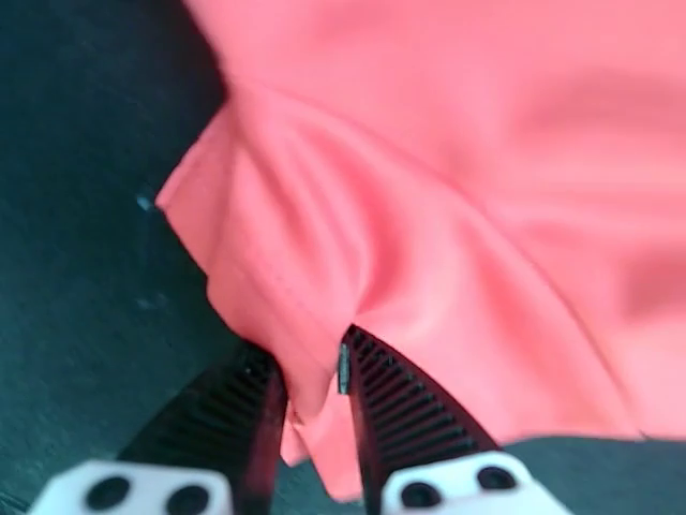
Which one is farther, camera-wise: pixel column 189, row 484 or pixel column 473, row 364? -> pixel column 473, row 364
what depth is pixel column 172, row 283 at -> 14.8 cm
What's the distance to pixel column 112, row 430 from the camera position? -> 18.3 cm
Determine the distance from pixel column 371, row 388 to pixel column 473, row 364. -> 5.9 cm
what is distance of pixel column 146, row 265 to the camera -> 14.5 cm
